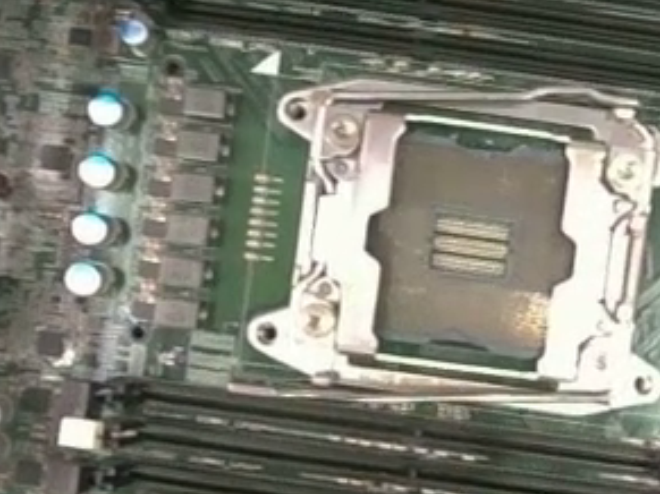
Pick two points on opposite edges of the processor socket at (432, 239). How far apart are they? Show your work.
Physical span ≈ 8.4 cm
Edges: (299, 229), (643, 257)
Span in pixels = √((643 − 299)² + (257 − 229)²) = 345 px
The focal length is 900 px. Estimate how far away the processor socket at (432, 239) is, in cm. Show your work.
Depth = focal length × physical span / span in pixels = 900 × 8.4 / 345 = 21.9 cm
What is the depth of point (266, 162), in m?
0.222
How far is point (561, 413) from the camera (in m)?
0.222
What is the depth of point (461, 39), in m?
0.218
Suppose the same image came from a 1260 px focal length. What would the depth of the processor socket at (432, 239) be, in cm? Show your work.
Depth = focal length × physical span / span in pixels = 1260 × 8.4 / 345 = 30.7 cm
